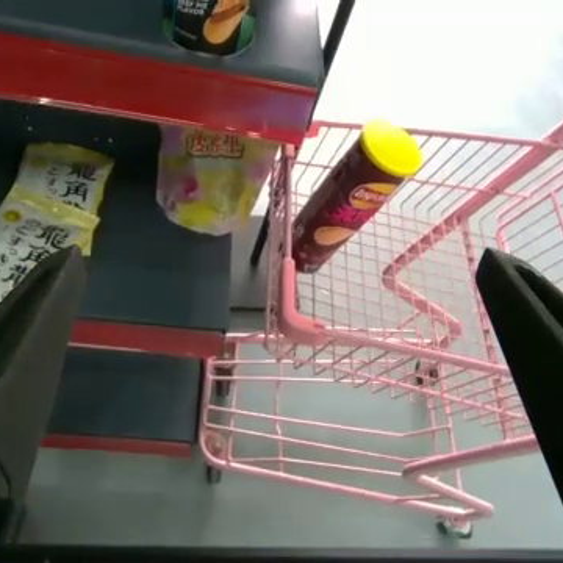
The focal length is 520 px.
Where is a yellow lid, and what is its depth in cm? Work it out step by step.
Pixel: (391, 149)
Endpoints: (362, 135), (419, 163)
Size in pixels = sqrt((419 - 362)**2 + (163 - 135)**2) = 64 px
True size ~ 6.2 cm
Depth = focal length * true size / size in pixels = 520 * 6.2 / 64 = 50.4 cm
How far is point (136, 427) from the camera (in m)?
1.002
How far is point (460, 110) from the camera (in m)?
1.920
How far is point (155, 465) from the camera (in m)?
1.089
